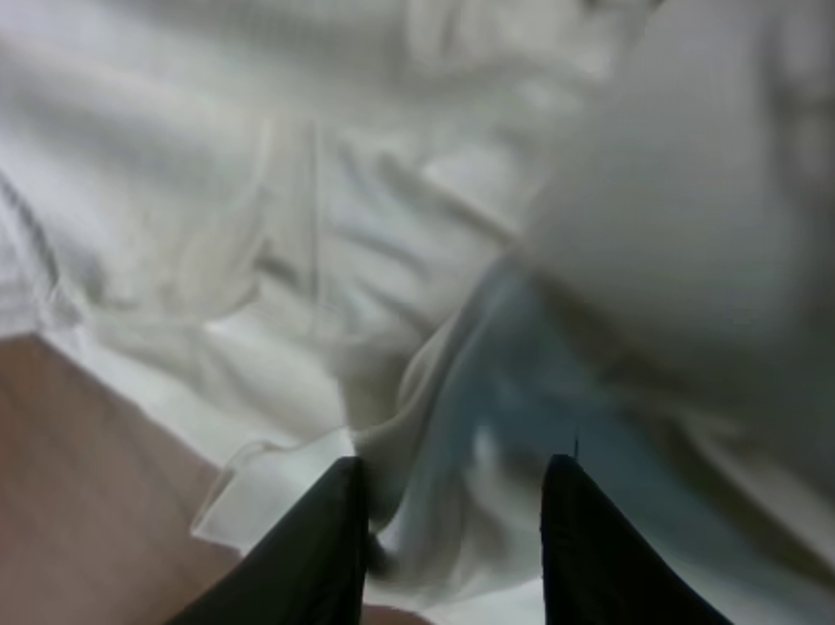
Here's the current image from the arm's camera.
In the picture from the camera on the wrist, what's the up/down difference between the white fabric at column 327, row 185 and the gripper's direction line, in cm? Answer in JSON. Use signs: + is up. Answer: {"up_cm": 3.6}
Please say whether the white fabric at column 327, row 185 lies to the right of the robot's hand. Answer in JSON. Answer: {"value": false}
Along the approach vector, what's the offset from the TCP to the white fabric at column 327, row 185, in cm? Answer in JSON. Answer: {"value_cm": 5.1}
